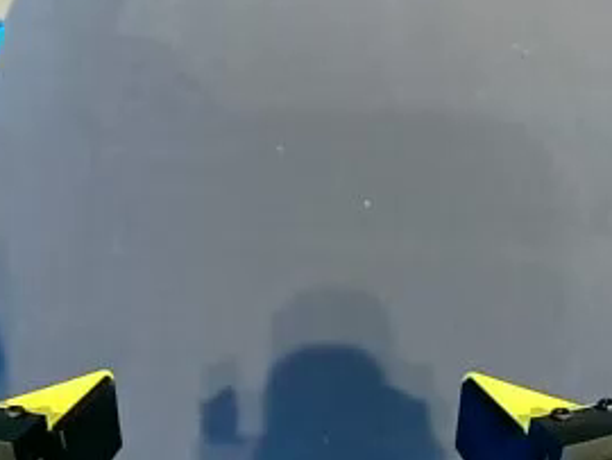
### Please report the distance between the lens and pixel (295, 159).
28.7 centimeters

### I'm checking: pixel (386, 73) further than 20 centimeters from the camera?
yes

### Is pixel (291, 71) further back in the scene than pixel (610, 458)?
yes

